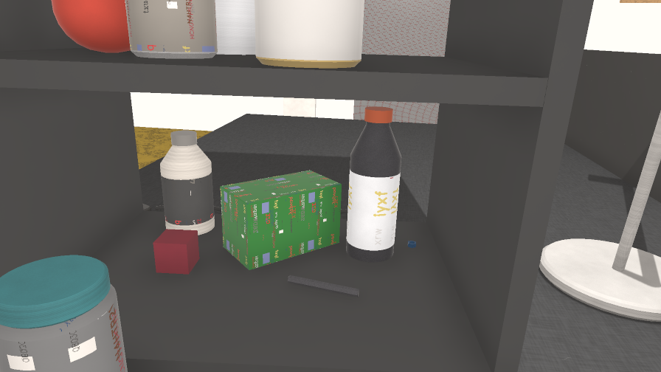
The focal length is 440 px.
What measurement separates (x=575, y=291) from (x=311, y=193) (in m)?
0.300

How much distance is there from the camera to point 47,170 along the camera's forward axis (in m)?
0.416

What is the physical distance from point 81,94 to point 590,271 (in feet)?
1.923

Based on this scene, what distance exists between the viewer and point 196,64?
28.1cm

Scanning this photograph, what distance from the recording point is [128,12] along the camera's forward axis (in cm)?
32.7

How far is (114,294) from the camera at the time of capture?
29.2cm

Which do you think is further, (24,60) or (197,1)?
(197,1)

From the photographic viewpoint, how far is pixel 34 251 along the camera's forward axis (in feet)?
1.319

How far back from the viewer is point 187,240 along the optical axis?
0.462 m

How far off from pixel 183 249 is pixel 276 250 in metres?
0.098

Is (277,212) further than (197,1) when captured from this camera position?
Yes

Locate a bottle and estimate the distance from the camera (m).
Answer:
[373, 189], 0.473 m

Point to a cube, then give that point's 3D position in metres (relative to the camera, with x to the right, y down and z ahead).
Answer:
(176, 251), at (-0.159, 0.067, 0.456)

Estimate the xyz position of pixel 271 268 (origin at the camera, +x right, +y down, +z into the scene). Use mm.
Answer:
(-64, 90, 482)

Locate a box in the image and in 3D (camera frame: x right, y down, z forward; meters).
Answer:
(279,217), at (-0.055, 0.034, 0.480)

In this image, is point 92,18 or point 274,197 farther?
point 274,197

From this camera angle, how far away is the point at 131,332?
0.372 m

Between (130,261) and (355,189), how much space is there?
0.849ft

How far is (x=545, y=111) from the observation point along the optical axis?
27.2cm

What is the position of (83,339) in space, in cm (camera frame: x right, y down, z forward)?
(-14.7, 9.2, 26.3)
